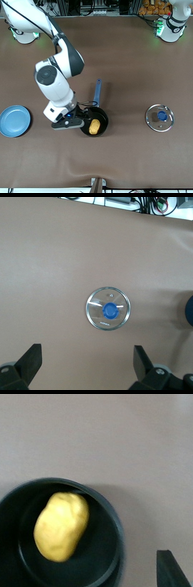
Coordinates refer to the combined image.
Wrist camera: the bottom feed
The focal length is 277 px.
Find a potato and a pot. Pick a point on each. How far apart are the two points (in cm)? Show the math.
Potato: pixel (62, 526), depth: about 33.9 cm
Pot: pixel (0, 568), depth: about 34.8 cm
Gap across the image: about 9.8 cm
Depth gap = 34.8 - 33.9 = 0.9 cm
Total distance = sqrt(gap across the image^2 + depth gap^2) = sqrt(9.8^2 + 0.9^2) = 9.8 cm
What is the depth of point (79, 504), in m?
0.35
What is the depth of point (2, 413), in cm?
43.3
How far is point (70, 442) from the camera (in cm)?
40.9
